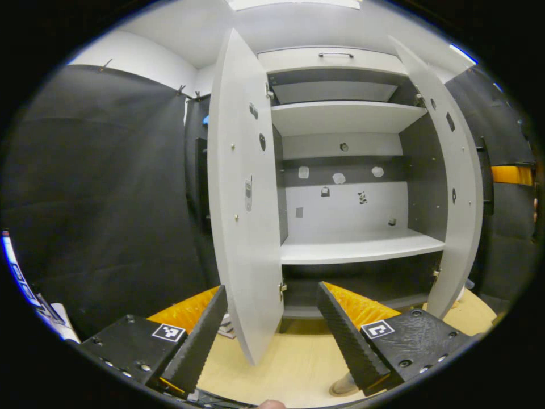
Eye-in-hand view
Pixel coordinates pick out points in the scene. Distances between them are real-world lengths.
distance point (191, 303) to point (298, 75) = 0.648 metres
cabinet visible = yes
